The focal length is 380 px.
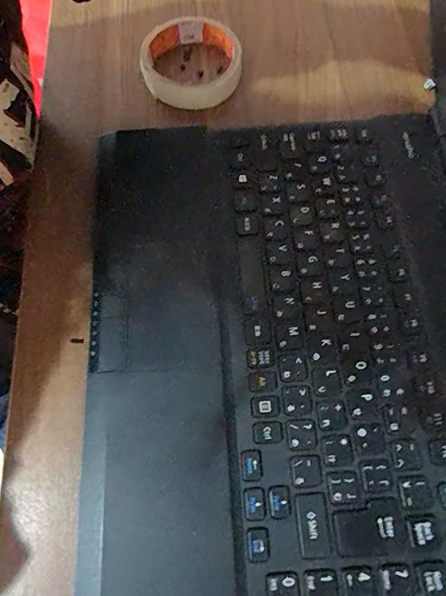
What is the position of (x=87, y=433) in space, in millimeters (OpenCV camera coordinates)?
(-78, 78, 220)

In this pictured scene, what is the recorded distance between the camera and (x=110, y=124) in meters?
0.334

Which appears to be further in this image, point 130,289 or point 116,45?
point 116,45

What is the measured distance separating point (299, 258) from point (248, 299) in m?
0.045

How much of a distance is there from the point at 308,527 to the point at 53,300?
0.220 m

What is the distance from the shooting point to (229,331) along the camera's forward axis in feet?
0.792

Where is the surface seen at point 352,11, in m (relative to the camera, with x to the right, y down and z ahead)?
(0.134, -0.295, 0.395)

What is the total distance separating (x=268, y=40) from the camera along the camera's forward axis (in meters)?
0.375

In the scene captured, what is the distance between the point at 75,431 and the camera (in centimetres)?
24.7

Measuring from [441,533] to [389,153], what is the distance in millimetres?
248

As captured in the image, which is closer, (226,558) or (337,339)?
(226,558)

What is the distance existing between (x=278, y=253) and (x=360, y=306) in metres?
0.063

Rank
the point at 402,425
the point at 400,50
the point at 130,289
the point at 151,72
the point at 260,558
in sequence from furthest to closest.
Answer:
the point at 400,50
the point at 151,72
the point at 130,289
the point at 402,425
the point at 260,558

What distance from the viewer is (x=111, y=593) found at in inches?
7.63

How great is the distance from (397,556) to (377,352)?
10.6 cm

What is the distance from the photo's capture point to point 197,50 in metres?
0.364

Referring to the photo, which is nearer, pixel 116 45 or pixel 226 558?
pixel 226 558

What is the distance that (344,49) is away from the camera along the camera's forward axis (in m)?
0.372

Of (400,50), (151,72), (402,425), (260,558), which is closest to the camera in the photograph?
(260,558)

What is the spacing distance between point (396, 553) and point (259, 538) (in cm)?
7.1

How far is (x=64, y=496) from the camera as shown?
0.232m

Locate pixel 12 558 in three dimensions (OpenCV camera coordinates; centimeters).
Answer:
(-12.1, 15.0, 22.0)

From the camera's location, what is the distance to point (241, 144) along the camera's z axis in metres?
0.292
